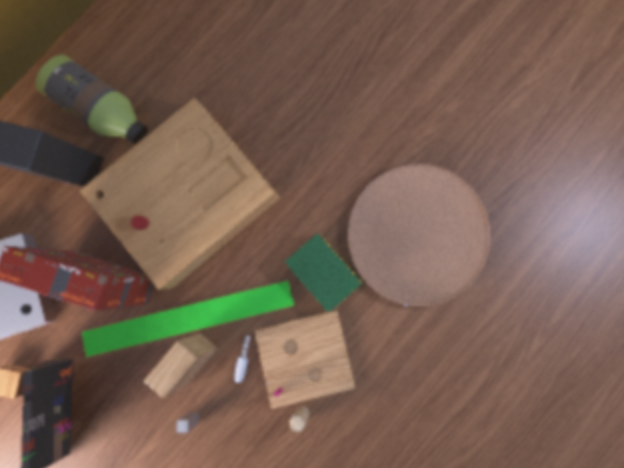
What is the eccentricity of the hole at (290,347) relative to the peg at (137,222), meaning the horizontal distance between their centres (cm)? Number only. 24.8
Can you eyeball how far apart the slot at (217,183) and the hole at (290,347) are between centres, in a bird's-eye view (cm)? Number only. 23.3
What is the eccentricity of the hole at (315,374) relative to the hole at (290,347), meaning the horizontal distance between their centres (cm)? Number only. 4.8
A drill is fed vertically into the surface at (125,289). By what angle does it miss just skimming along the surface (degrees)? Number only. 0
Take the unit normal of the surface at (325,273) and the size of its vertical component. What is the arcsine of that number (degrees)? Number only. 90
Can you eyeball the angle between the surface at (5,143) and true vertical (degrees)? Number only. 90
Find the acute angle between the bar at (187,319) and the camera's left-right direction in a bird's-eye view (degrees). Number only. 13
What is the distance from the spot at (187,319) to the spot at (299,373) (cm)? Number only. 16.7
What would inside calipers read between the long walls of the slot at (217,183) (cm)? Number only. 3.8
